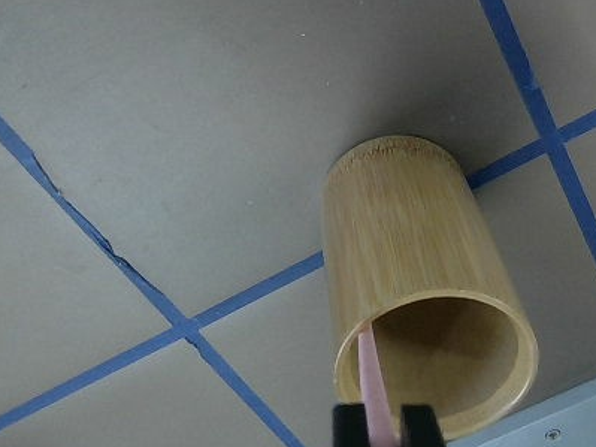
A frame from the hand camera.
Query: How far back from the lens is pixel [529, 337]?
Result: 27.0 centimeters.
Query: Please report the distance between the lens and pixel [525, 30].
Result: 32.6 centimeters.
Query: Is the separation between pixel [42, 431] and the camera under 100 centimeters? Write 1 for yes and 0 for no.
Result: 1
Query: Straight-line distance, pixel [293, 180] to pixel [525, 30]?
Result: 13.8 centimeters.
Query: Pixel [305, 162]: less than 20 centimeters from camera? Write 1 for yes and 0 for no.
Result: 0
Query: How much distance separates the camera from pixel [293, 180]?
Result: 36.7 centimeters.
